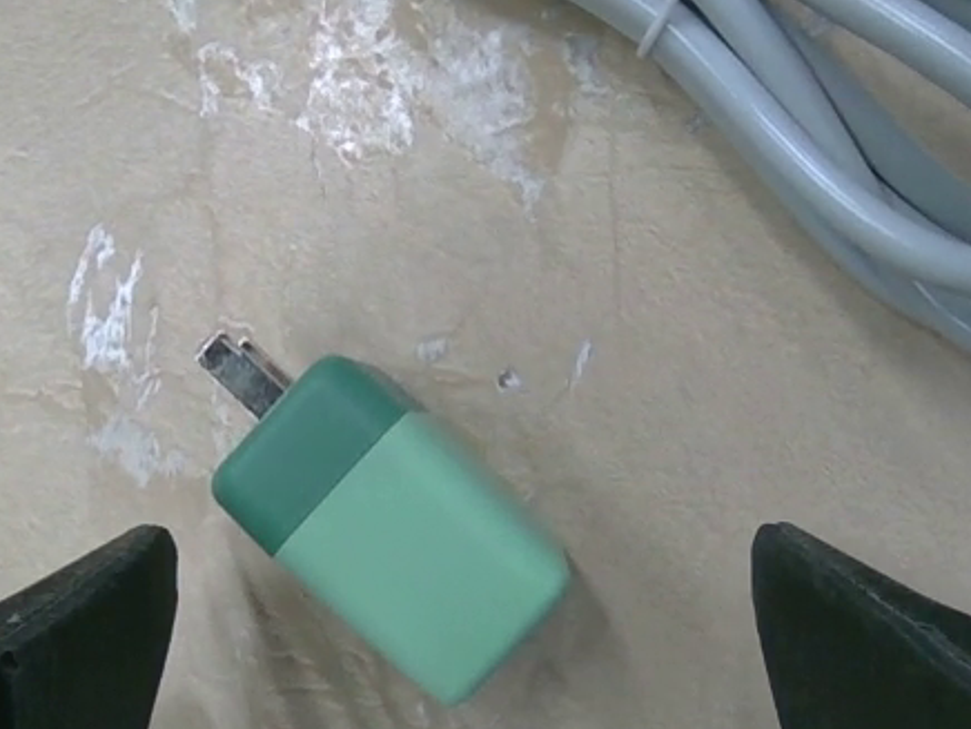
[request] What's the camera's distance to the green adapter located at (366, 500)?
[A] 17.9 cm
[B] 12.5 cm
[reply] B
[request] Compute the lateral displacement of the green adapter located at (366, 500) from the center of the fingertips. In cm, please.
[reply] 1.2 cm to the left.
